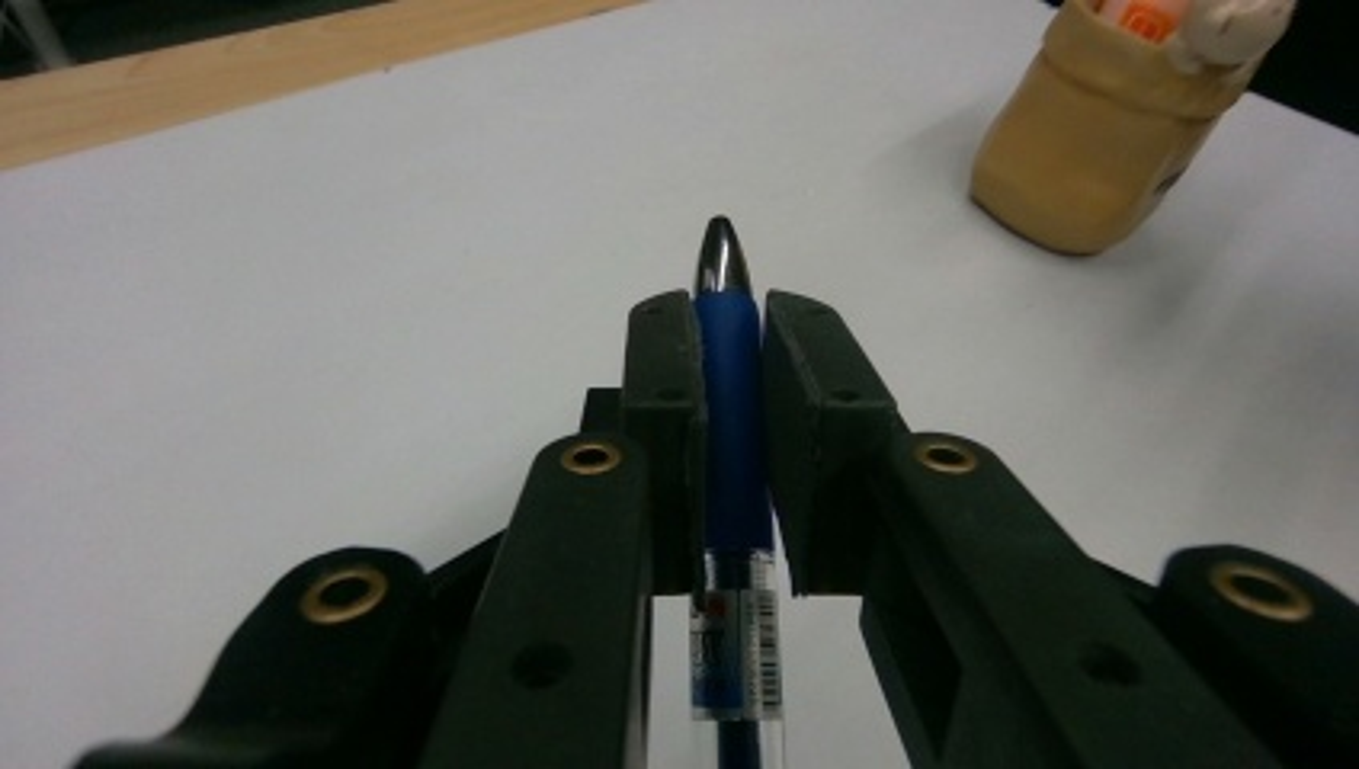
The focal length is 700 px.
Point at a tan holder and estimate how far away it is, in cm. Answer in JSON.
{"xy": [1100, 126], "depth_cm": 24.3}
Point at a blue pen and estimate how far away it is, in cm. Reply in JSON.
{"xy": [732, 620], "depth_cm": 8.2}
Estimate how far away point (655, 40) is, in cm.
35.3
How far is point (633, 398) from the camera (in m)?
0.08
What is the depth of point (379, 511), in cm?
17.1
